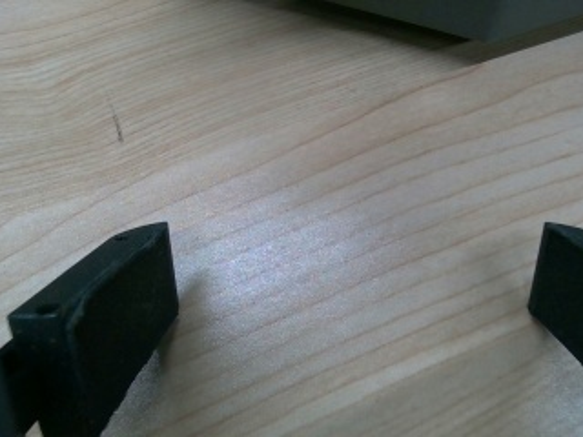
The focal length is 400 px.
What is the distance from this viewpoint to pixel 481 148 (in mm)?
93

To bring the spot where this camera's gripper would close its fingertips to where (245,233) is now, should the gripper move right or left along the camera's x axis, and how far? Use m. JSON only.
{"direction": "left", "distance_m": 0.026}

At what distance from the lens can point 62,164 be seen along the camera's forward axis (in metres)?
0.096

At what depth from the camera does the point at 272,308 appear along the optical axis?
7.8 centimetres

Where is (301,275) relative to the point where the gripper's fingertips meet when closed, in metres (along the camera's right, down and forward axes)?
(-0.014, 0.004, -0.032)

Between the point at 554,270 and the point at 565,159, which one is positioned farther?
the point at 565,159

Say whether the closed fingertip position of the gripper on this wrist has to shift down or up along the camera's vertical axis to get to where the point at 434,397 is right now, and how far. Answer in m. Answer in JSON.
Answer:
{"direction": "down", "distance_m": 0.025}

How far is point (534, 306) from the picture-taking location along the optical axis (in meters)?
0.070

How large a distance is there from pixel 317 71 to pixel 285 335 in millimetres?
70

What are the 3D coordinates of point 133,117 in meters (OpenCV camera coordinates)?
(-0.039, -0.025, 0.102)

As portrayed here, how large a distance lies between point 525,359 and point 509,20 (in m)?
0.076

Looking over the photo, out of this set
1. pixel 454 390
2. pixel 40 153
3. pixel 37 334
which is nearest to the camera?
pixel 37 334

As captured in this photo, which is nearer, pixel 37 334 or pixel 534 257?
pixel 37 334

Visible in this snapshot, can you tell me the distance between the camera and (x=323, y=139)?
9.6 cm

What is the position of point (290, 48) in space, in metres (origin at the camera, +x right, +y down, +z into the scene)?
(0.000, -0.048, 0.111)

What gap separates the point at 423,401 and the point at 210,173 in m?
0.065

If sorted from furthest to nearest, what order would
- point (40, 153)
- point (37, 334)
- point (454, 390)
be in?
point (40, 153), point (454, 390), point (37, 334)

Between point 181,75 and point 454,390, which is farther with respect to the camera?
point 181,75

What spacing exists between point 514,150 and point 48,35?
13.1 cm

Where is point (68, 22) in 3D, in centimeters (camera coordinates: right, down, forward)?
(-6.5, -5.8, 11.9)

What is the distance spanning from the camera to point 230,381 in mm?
73

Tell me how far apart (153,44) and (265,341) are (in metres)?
0.089

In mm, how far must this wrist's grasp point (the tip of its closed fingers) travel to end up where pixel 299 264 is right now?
34

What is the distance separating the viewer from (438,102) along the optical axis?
100mm

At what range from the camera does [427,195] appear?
0.088 m

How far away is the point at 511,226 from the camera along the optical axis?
0.274ft
